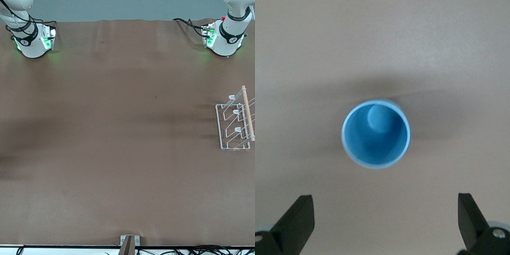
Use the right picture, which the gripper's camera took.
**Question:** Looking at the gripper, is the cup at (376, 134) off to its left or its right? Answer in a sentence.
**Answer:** Relative to my fingers, the cup at (376, 134) is on my left.

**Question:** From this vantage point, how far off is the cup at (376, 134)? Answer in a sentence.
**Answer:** The estimated depth of the cup at (376, 134) from the camera is 385mm.

